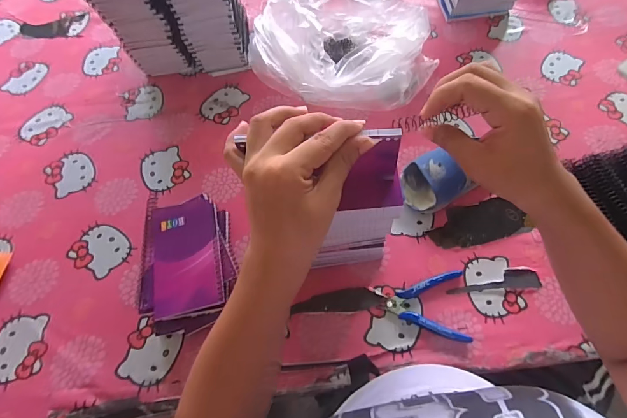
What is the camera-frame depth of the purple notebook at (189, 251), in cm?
46.0
